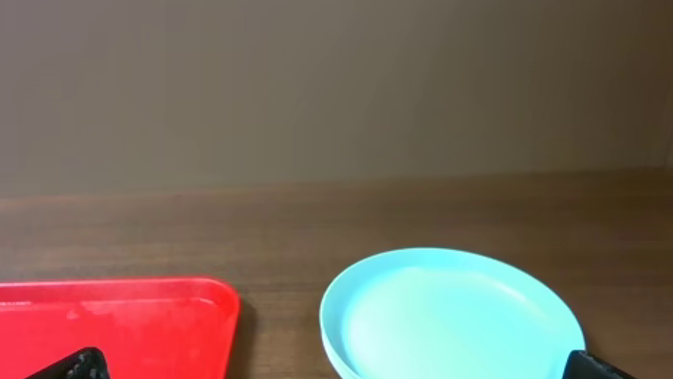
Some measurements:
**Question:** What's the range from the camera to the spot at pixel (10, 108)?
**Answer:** about 57.1 cm

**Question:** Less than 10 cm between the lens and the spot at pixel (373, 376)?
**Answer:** no

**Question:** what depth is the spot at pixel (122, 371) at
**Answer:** about 33.3 cm

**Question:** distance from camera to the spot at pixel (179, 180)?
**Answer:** about 62.6 cm

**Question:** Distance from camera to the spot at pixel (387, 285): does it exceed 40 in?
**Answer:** no

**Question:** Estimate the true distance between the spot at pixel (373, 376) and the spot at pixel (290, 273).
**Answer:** about 15.0 cm

